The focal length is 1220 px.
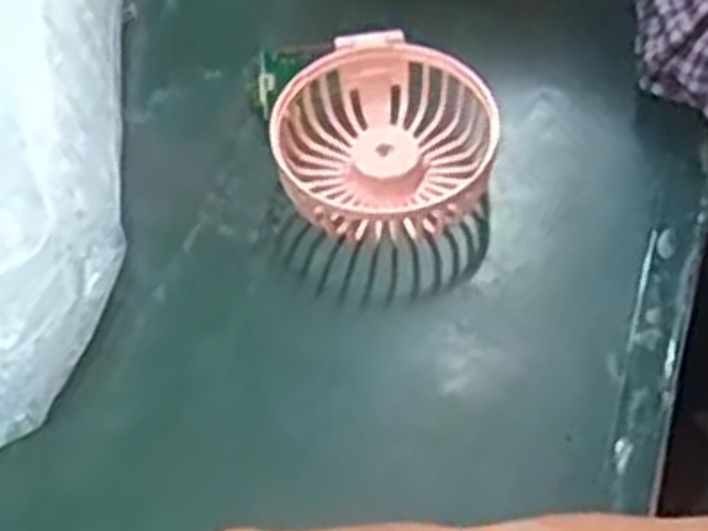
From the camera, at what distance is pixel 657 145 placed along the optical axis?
0.517 metres

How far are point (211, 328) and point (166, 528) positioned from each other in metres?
0.082

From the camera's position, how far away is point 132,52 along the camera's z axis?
558 millimetres

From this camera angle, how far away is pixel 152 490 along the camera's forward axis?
0.421 m

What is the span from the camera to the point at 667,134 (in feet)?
1.700

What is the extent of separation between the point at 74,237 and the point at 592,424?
20.6cm

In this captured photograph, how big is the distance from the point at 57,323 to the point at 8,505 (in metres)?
0.068

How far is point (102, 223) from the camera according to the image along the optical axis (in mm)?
472

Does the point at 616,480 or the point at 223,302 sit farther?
the point at 223,302

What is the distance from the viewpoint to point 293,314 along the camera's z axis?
46.7 cm

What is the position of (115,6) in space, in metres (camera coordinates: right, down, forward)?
(-0.106, -0.115, 0.540)

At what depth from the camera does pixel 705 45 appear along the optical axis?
0.497 meters

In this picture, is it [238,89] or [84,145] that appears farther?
[238,89]

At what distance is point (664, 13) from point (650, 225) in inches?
3.57

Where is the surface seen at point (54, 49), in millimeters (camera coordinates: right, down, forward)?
(-121, -87, 489)

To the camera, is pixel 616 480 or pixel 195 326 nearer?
pixel 616 480

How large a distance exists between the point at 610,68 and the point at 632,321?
14.9 cm

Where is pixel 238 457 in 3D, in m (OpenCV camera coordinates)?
(-0.040, 0.066, 0.423)

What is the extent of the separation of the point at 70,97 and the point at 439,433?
0.198 metres

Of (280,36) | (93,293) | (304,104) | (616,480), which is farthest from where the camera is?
(280,36)

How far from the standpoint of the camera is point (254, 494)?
16.30 inches

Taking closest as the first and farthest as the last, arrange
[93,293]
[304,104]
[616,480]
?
[616,480]
[93,293]
[304,104]

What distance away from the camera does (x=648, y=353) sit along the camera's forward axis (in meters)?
0.453
